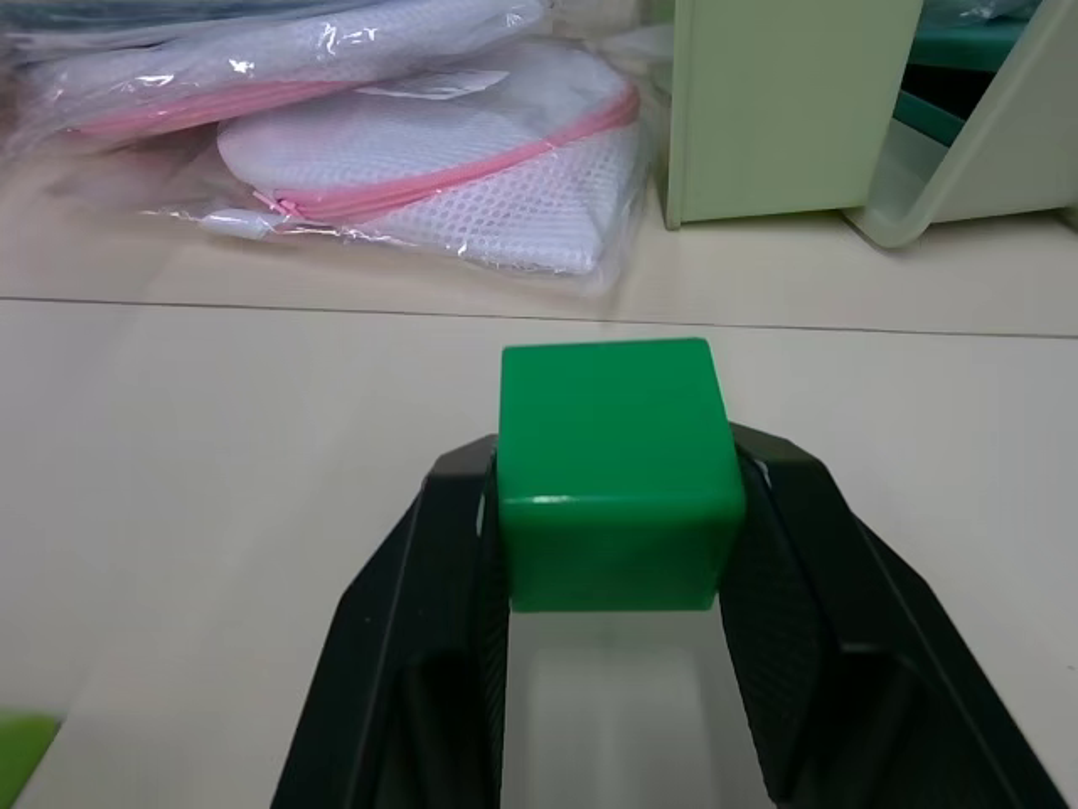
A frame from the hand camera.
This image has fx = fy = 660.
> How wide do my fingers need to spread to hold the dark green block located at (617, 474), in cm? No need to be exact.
My estimate is 3 centimetres.
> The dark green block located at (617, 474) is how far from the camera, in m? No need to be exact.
0.07 metres.
